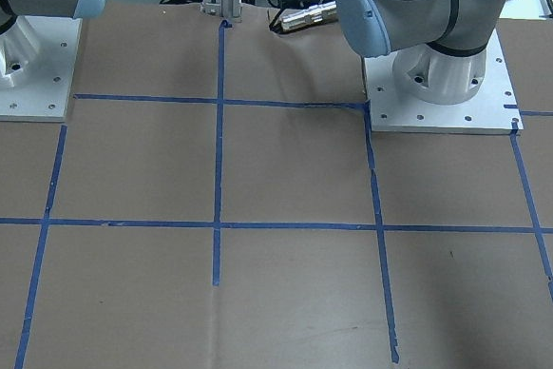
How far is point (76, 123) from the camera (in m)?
1.05
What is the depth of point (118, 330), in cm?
88.0
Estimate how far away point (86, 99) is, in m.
1.08
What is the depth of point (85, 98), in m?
1.08
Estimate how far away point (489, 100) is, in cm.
110.2
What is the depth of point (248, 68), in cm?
113.8
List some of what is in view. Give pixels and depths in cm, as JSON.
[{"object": "silver metal cylinder", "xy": [318, 13], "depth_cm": 117.5}]
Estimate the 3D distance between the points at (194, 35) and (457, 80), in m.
0.46
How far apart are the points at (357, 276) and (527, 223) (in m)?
0.28
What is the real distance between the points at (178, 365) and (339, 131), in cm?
47.2
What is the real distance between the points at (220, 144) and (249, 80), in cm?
15.0
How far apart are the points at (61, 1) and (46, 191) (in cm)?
27.0
